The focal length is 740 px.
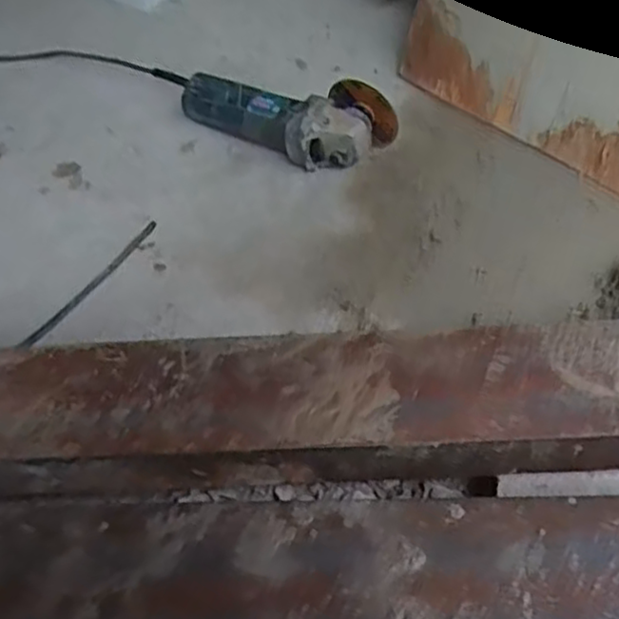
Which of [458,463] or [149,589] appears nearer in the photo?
[149,589]

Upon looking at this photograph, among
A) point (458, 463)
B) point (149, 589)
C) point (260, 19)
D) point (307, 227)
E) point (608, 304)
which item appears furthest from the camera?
point (260, 19)

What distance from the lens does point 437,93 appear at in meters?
1.00

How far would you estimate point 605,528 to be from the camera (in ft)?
1.50

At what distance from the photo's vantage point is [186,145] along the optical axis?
966 mm

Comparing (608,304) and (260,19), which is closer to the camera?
(608,304)

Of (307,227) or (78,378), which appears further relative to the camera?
(307,227)

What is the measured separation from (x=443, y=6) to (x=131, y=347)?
607mm

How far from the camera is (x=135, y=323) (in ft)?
2.52

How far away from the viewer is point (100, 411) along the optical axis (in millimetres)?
595

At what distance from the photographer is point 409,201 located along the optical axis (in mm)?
885

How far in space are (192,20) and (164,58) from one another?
114 millimetres

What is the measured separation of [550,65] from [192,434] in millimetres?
619

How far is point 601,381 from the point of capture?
59.7cm

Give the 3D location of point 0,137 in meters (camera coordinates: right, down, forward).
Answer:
(-0.405, -0.224, 0.989)

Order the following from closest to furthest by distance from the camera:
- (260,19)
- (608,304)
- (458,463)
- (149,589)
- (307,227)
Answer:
(149,589) → (458,463) → (608,304) → (307,227) → (260,19)

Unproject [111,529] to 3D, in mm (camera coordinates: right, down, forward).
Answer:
(-130, 144, 470)

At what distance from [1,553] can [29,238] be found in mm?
459

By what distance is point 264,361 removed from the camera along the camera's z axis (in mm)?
627

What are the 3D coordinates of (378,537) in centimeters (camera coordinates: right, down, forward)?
(4.5, 14.7, 46.1)

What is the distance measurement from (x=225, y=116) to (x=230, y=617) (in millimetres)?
674

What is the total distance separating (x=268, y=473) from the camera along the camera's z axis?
23.22 inches

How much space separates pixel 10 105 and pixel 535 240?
0.71 meters
